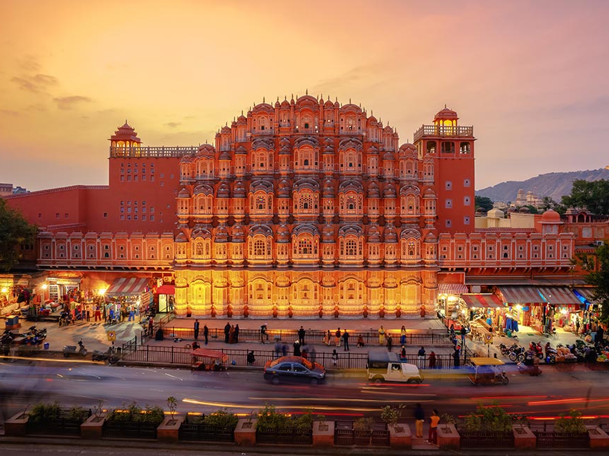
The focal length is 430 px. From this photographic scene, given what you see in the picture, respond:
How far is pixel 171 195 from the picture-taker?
4892 centimetres

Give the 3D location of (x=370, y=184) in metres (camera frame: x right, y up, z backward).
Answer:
(6.14, 4.02, -40.13)

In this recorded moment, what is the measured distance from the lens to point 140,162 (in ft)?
162

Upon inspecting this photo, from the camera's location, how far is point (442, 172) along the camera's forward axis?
150ft

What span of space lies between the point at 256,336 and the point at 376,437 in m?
19.1

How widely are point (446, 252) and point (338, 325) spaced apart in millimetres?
12125

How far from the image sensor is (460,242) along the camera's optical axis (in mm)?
39341

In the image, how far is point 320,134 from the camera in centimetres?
4117

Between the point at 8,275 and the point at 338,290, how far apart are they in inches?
1192

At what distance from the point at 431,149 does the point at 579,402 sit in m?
30.4

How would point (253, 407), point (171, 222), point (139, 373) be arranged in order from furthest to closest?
point (171, 222)
point (139, 373)
point (253, 407)

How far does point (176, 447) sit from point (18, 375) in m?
15.7

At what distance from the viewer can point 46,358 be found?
2921 cm

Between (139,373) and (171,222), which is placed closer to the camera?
(139,373)

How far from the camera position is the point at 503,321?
3635 centimetres

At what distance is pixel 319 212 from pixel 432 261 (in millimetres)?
11023

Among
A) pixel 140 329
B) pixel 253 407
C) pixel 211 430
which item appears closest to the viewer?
pixel 211 430

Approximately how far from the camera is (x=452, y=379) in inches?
1019

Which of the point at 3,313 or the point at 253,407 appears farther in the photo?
the point at 3,313

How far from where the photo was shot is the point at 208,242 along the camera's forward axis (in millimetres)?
39237

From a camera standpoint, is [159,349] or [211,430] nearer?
[211,430]

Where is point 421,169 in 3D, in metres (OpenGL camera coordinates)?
(11.22, 5.61, -41.27)

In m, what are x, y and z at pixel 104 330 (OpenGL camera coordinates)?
(-16.36, -8.41, -35.56)
